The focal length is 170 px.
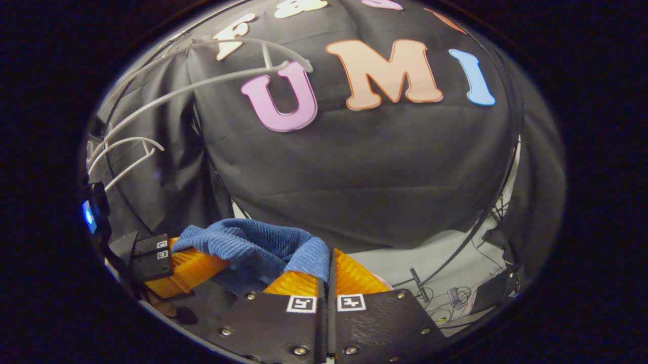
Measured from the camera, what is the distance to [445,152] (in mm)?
468

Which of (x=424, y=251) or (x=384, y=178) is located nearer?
(x=384, y=178)

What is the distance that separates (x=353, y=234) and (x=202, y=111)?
1.110 metres

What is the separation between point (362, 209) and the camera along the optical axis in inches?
27.82

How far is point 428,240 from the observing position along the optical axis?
0.922 metres

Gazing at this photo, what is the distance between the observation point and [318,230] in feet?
2.804

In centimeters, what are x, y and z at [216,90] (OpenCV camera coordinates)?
(-50.1, -49.8, 47.9)

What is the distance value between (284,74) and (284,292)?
0.633m

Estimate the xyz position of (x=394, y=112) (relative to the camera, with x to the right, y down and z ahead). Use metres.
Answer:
(0.224, -0.274, 0.441)

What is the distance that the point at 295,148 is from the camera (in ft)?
1.947

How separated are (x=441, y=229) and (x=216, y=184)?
1.302m

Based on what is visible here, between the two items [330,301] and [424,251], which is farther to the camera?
[424,251]

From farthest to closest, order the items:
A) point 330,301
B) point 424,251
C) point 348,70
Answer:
point 424,251 → point 348,70 → point 330,301

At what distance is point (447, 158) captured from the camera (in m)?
0.477

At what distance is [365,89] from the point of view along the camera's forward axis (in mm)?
411

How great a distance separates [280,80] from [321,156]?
14.65 inches

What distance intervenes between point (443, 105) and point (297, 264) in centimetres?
62.5

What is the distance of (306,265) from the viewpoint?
0.106m

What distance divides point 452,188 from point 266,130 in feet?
2.737

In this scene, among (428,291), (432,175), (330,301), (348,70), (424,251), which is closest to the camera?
(330,301)

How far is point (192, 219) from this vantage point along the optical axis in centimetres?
53.5

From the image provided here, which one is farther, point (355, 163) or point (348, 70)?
point (355, 163)

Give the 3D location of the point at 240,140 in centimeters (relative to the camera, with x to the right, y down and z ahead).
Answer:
(-37.5, -22.6, 61.0)
